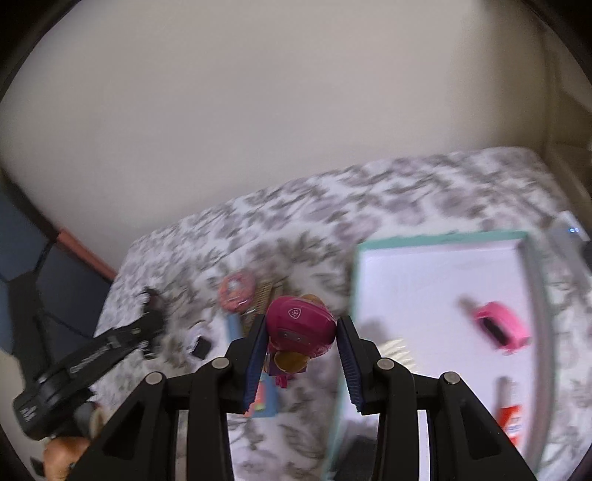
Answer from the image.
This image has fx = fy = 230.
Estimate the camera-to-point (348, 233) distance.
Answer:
It's roughly 320 mm from the lens.
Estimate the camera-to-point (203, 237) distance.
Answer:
It's roughly 488 mm from the lens.
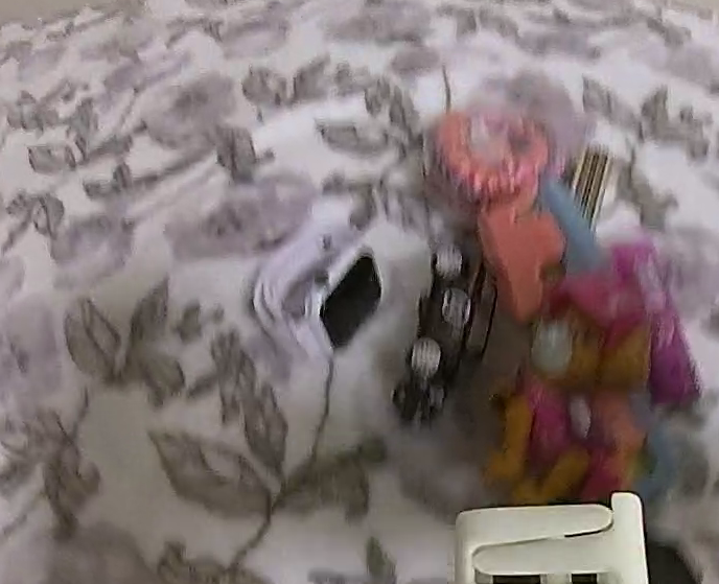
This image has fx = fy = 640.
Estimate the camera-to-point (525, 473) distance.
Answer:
It's roughly 192 mm from the lens.
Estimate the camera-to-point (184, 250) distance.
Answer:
It's roughly 315 mm from the lens.
